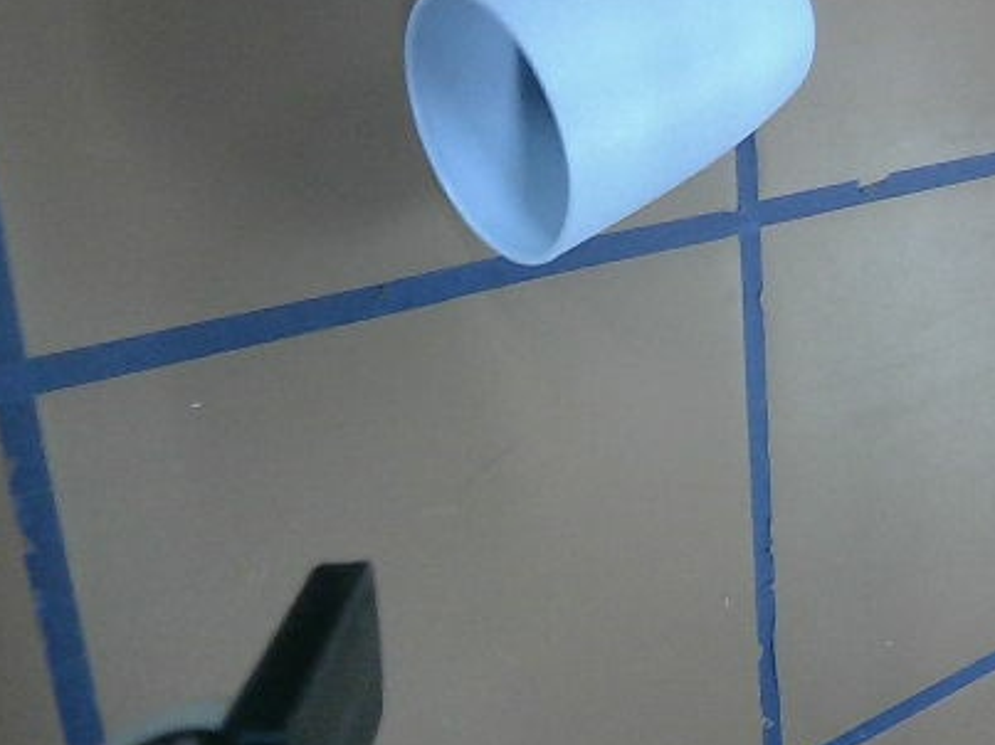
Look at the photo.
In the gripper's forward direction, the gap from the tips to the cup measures 146 millimeters.
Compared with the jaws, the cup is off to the left.
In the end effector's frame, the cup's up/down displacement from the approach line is 65 millimeters up.
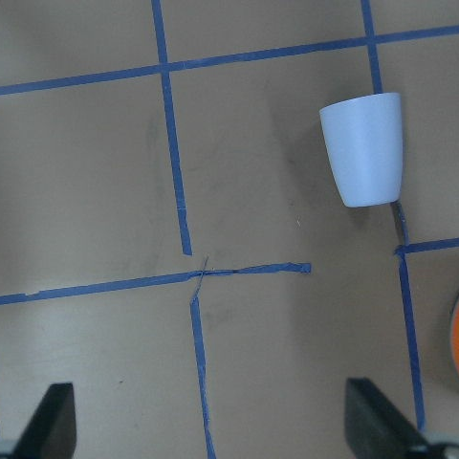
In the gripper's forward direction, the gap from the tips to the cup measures 291 millimeters.
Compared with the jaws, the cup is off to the right.
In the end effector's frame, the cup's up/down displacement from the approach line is 131 millimeters up.
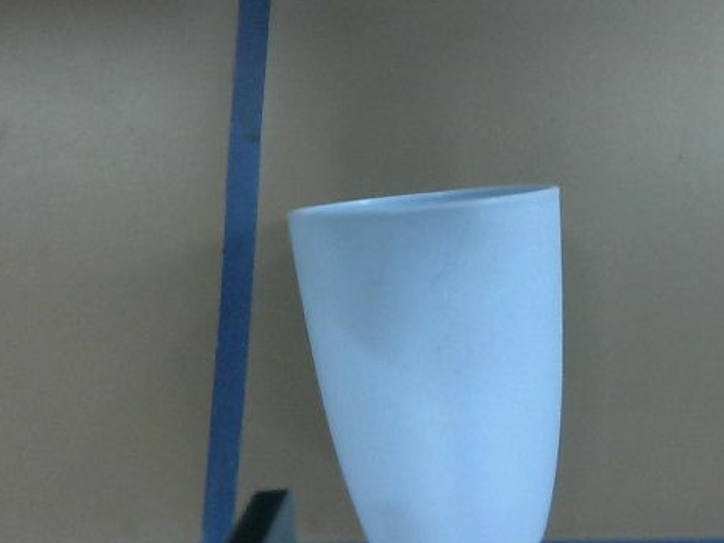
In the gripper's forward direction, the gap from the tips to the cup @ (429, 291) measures 27 millimeters.
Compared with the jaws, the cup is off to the left.
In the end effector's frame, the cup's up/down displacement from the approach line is 43 millimeters up.
